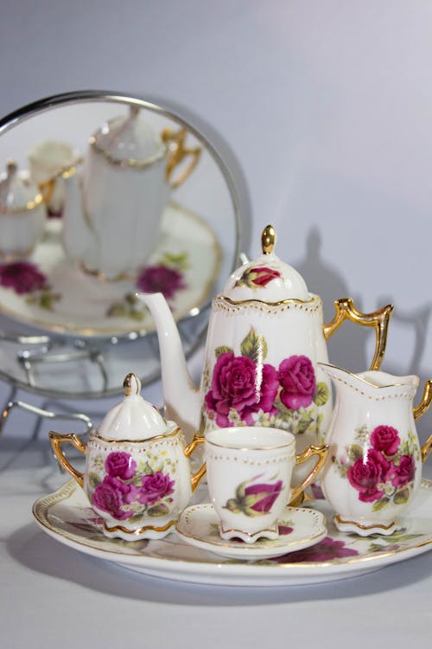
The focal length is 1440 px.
<question>Hey, how wide's the teapot lid at (266, 277) in cm?</question>
<answer>3.5 centimeters.</answer>
<question>How much length does the curved teapot spout at (174, 368) have in cm?</question>
<answer>7.3 centimeters.</answer>
<question>When you look at this photo, can you tell me which of the two, the teacup saucer at (286, 542) or the curved teapot spout at (174, 368), is positioned farther away from the camera that took it?</question>
<answer>The curved teapot spout.</answer>
<question>how wide the sugar bowl with lid at (134, 467) is in cm?</question>
<answer>7.3 centimeters.</answer>
<question>Could a parallel gripper set to 3.5 centimeters close around the white teacup at (254, 478)? Return a boolean.</question>
<answer>False</answer>
<question>What would you say the width of the white ceramic teapot at (258, 352) is in cm?</question>
<answer>11.3 centimeters.</answer>
<question>How long is the teacup saucer at (286, 542) in actual size in cm?</question>
<answer>6.6 centimeters.</answer>
<question>How far do you reckon the sugar bowl with lid at (134, 467) is from the white ceramic teapot at (258, 352) in cm?</question>
<answer>8.3 centimeters.</answer>
